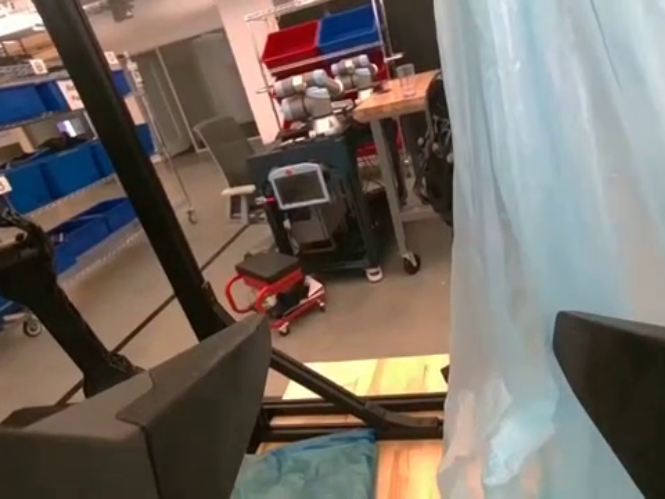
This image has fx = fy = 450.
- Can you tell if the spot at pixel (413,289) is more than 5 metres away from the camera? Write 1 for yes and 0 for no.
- 0
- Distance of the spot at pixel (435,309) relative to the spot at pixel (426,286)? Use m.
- 0.23 metres
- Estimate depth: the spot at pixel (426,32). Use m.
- 3.99 metres
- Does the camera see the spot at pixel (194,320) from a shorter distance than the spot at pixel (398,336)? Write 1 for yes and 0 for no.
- 1
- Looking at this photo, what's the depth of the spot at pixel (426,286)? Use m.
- 2.43 metres
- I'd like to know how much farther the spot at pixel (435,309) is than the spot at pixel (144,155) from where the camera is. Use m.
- 1.66 metres
